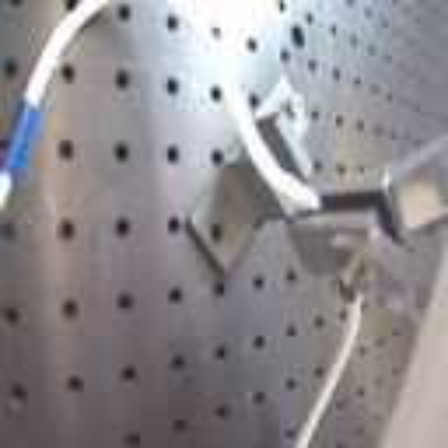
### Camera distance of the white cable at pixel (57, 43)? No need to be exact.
129 mm.

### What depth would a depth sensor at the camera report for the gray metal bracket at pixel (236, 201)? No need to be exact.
Roughly 184 mm.

